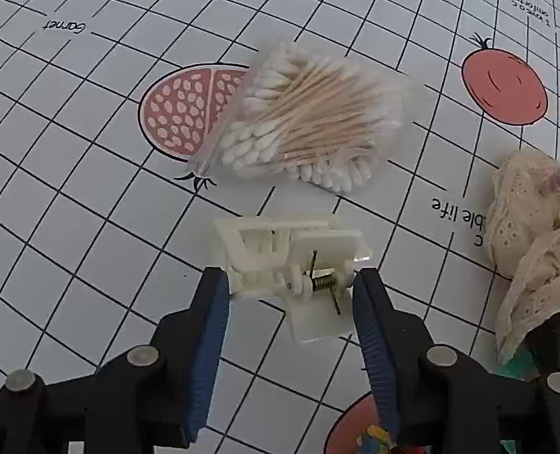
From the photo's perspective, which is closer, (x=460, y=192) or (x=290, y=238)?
(x=290, y=238)

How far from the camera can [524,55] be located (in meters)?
0.234

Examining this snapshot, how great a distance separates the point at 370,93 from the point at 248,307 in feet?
0.343

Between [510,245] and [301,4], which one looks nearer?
[510,245]

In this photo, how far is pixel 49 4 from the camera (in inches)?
7.98

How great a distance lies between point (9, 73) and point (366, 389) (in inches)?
9.67

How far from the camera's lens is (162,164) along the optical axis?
0.595 ft

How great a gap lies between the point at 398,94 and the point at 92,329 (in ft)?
0.549

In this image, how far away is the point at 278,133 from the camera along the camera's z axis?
0.163 meters

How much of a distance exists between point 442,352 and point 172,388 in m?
0.056

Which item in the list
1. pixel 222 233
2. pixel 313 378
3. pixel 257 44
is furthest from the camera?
pixel 257 44

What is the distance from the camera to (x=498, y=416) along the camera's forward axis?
62mm

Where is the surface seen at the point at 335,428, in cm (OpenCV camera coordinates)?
(2.2, 8.5, 15.6)

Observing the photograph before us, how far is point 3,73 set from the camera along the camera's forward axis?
0.185 meters

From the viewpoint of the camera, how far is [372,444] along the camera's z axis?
0.135m

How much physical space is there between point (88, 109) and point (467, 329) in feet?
0.699

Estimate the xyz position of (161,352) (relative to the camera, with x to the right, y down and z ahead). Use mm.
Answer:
(-26, 28, 85)

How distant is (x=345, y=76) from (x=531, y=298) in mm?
131

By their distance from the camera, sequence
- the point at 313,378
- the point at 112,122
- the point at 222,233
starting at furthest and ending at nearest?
the point at 112,122 > the point at 313,378 > the point at 222,233

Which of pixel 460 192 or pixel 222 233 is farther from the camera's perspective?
pixel 460 192

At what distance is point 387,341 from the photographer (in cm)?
8.9

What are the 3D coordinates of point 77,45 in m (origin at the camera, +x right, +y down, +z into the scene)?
(-0.116, -0.100, 0.196)

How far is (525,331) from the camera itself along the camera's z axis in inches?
6.23
